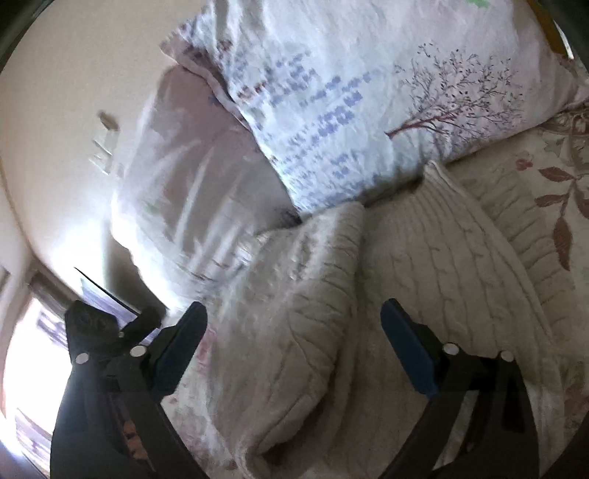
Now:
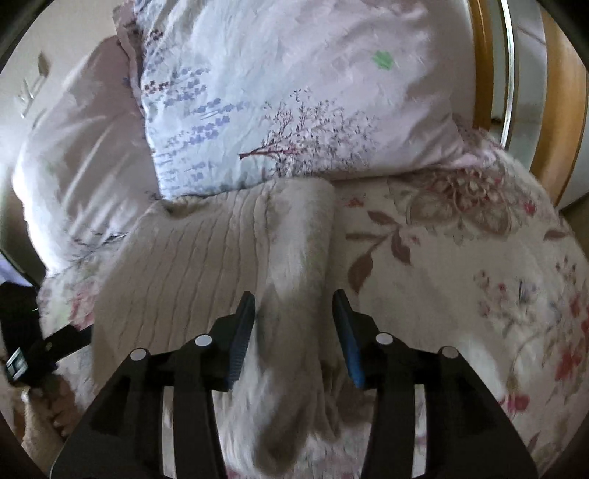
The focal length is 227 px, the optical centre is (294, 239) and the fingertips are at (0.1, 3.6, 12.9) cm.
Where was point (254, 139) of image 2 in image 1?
[400, 110]
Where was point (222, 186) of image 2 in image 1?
[375, 177]
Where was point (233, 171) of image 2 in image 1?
[385, 155]
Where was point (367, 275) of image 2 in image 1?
[570, 243]
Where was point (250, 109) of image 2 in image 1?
[382, 77]
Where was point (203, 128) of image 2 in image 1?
[332, 113]
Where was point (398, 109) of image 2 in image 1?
[519, 46]
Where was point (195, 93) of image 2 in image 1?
[305, 80]
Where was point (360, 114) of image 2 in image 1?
[494, 57]
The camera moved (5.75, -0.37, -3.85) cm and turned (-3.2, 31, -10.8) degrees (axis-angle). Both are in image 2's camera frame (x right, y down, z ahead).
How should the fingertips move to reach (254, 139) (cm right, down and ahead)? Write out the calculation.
In image 1: (400, 110)
Lens distortion: too large to triangulate
Depth by eye: about 21.0 cm
Right of the camera: about -4.0 cm
Down from the camera: about -10.0 cm
From the fingertips = (right, down, depth) - fingertips = (-4.0, -10.0, 21.0) - (0.1, 3.6, 12.9) = (-4.1, -13.6, 8.1) cm
Is that point where the fingertips would close? no
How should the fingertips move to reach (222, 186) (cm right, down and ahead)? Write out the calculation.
In image 1: (375, 177)
Lens distortion: too large to triangulate
Depth by eye: about 24.7 cm
Right of the camera: about -8.3 cm
Down from the camera: about -6.1 cm
From the fingertips = (right, down, depth) - fingertips = (-8.3, -6.1, 24.7) - (0.1, 3.6, 12.9) = (-8.4, -9.7, 11.8) cm
Is that point where the fingertips would close? no
